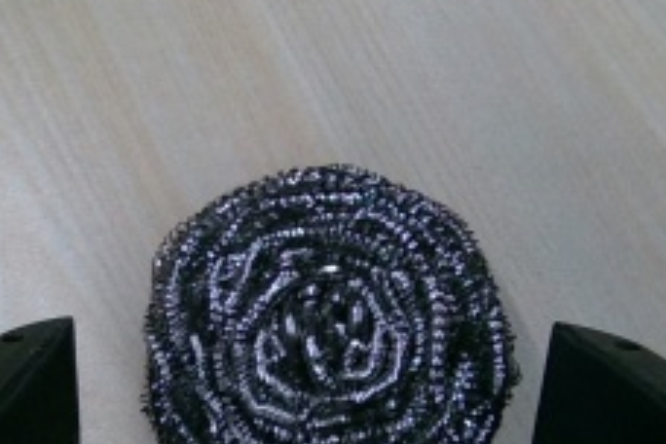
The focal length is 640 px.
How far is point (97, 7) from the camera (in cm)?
14.3
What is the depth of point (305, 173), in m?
0.101
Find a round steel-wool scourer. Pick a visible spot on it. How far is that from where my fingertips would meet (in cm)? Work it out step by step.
Where the fingertips would meet: pixel (294, 343), depth ~ 11.2 cm
Round steel-wool scourer: pixel (328, 354), depth ~ 9.2 cm
Forward = object depth - fingertip depth = 9.2 - 11.2 = -2.0 cm
Right of the fingertips ~ 0.3 cm
Down from the fingertips ~ 0.0 cm
Distance = sqrt(forward**2 + right**2 + down**2) = sqrt((-2.0)**2 + 0.3**2 + 0.0**2) = 2.0 cm
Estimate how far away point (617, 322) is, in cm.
12.5
